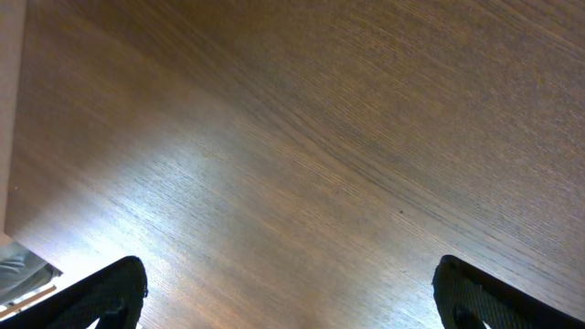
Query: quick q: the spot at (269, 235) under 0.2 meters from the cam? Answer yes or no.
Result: no
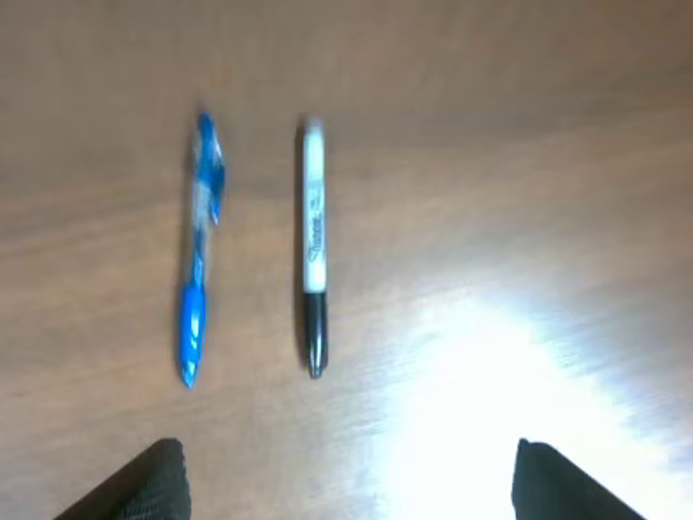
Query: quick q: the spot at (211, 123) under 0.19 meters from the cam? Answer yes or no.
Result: no
